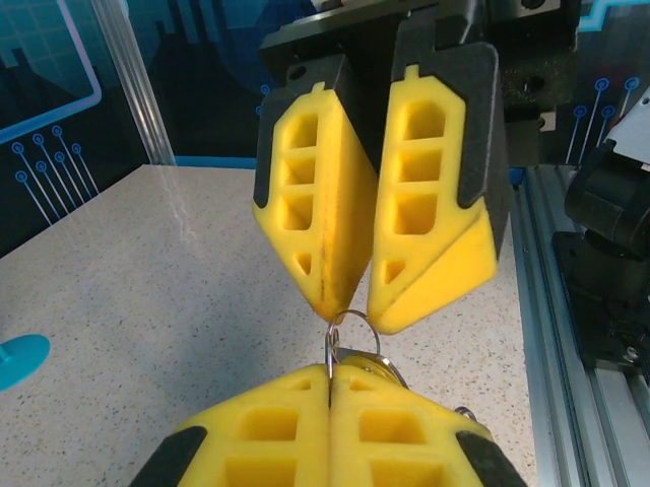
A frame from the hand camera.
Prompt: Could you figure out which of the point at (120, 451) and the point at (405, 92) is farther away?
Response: point at (120, 451)

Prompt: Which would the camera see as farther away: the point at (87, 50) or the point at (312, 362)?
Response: point at (87, 50)

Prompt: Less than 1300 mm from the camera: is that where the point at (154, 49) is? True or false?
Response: True

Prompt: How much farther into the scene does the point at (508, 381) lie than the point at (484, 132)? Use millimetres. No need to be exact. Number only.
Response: 246

